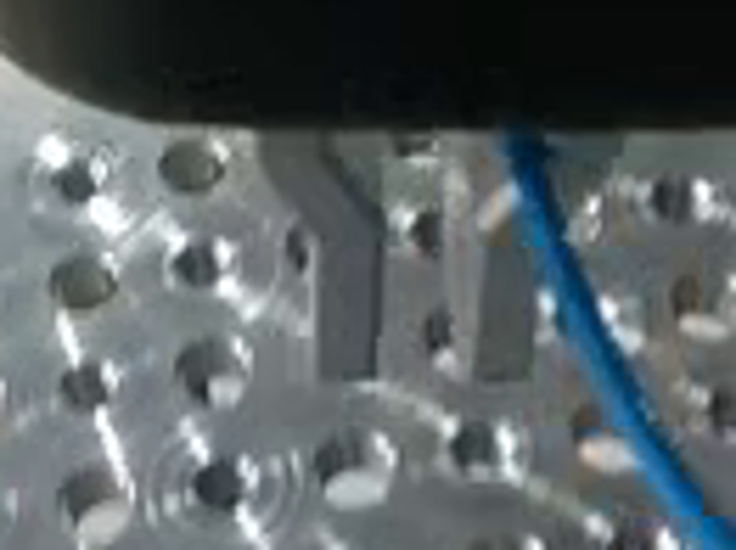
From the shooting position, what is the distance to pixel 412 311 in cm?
19.5

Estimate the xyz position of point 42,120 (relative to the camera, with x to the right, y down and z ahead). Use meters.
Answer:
(-0.041, -0.019, 0.212)

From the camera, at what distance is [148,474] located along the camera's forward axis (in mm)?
186

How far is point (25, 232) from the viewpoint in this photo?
0.667 feet

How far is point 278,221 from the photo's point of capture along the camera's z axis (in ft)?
0.666

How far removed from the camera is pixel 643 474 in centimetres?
18.4

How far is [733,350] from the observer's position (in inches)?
7.53

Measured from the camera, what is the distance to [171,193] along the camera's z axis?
0.206m

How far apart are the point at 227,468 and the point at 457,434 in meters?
0.026

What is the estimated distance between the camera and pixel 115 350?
194 mm

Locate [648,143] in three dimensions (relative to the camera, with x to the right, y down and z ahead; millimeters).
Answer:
(34, -16, 206)

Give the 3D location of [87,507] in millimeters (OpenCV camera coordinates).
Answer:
(-31, 25, 185)

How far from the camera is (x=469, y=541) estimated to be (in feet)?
0.596
